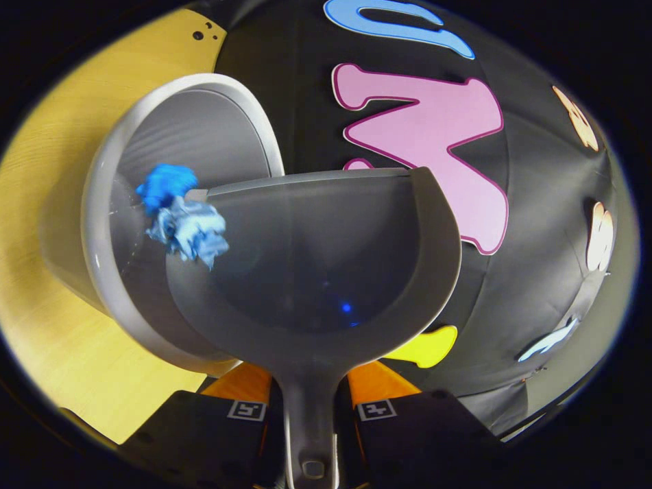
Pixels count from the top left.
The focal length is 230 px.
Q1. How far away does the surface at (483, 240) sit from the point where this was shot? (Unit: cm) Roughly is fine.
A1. Somewhere near 31 cm.

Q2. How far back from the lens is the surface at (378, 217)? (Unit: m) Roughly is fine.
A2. 0.16 m, roughly.

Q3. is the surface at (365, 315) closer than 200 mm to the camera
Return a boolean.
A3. True

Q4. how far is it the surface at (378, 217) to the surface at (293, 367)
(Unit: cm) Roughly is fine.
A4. Roughly 13 cm in a straight line.

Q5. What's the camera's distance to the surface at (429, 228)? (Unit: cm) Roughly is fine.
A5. The surface at (429, 228) sits about 15 cm away.

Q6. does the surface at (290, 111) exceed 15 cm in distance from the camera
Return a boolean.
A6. True

